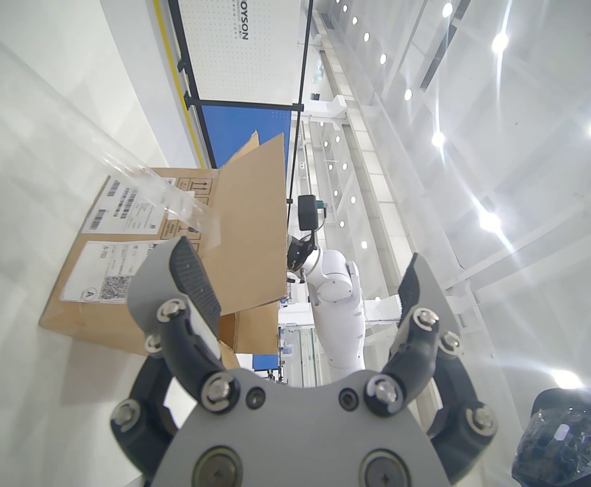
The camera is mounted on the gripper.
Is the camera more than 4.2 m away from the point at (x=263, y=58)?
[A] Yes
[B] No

[B]

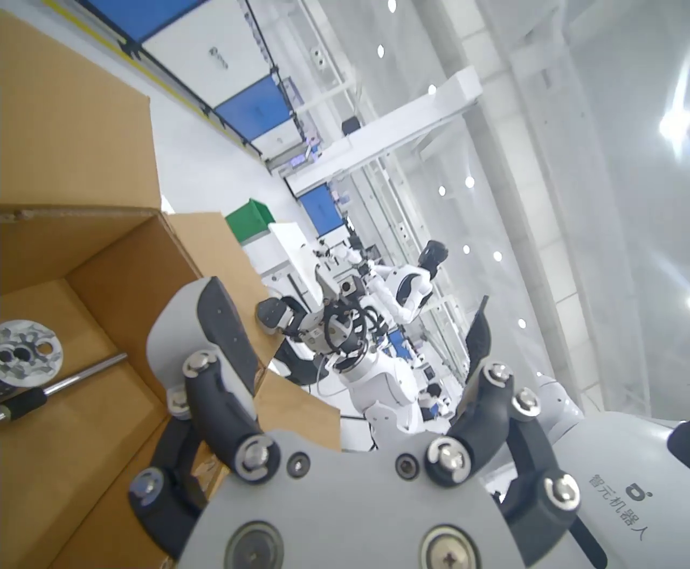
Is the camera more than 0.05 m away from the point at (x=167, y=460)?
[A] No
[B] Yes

[B]

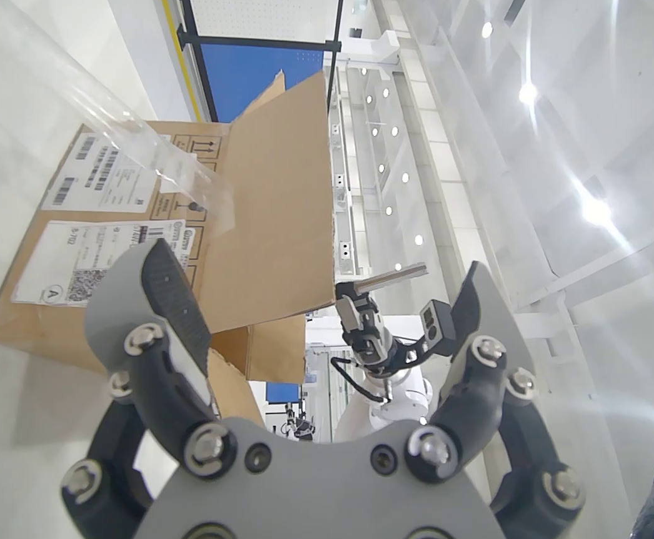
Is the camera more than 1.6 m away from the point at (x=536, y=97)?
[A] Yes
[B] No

[A]

